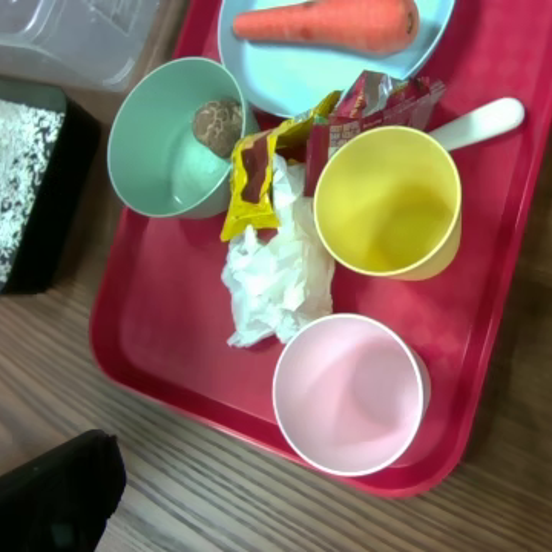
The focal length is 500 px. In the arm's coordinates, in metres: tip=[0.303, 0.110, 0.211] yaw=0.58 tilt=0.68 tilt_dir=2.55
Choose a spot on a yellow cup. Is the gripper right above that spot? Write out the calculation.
Yellow cup: at (388, 193)
Going straight down, the gripper lands at: (459, 397)
Gap right in the picture: about -0.036 m
Gap up in the picture: about 0.120 m
Picture right, in the arm's axes = (cos(yaw), sin(yaw)) = (cos(0.58), sin(0.58)) = (0.836, 0.548)
Picture up, in the arm's axes = (-sin(yaw), cos(yaw)) = (-0.548, 0.836)
Move = gap right * picture right + gap up * picture up = -0.036 * (0.836, 0.548) + 0.120 * (-0.548, 0.836) = (-0.096, 0.081) m
Goal = tip + move = (0.303, 0.110) + (-0.096, 0.081) = (0.207, 0.191) m
Distance to move = sqrt((-0.096)^2 + 0.081^2) = 0.126 m
Lined up (within 0.02 m)? 0.126 >= 0.02, so no
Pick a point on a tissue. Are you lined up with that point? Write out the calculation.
Tissue: at (279, 270)
Going straight down, the gripper lands at: (459, 397)
Gap right in the picture: about -0.099 m
Gap up in the picture: about 0.074 m
Picture right, in the arm's axes = (cos(yaw), sin(yaw)) = (cos(0.58), sin(0.58)) = (0.836, 0.548)
Picture up, in the arm's axes = (-sin(yaw), cos(yaw)) = (-0.548, 0.836)
Move = gap right * picture right + gap up * picture up = -0.099 * (0.836, 0.548) + 0.074 * (-0.548, 0.836) = (-0.123, 0.008) m
Goal = tip + move = (0.303, 0.110) + (-0.123, 0.008) = (0.180, 0.118) m
Distance to move = sqrt((-0.123)^2 + 0.008^2) = 0.123 m
Lined up (within 0.02 m)? 0.123 >= 0.02, so no
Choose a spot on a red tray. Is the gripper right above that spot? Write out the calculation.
Red tray: at (160, 321)
Going straight down, the gripper lands at: (459, 397)
Gap right in the picture: about -0.227 m
Gap up in the picture: about 0.051 m
Picture right, in the arm's axes = (cos(yaw), sin(yaw)) = (cos(0.58), sin(0.58)) = (0.836, 0.548)
Picture up, in the arm's axes = (-sin(yaw), cos(yaw)) = (-0.548, 0.836)
Move = gap right * picture right + gap up * picture up = -0.227 * (0.836, 0.548) + 0.051 * (-0.548, 0.836) = (-0.218, -0.082) m
Goal = tip + move = (0.303, 0.110) + (-0.218, -0.082) = (0.085, 0.028) m
Distance to move = sqrt((-0.218)^2 + (-0.082)^2) = 0.233 m
Lined up (within 0.02 m)? 0.233 >= 0.02, so no
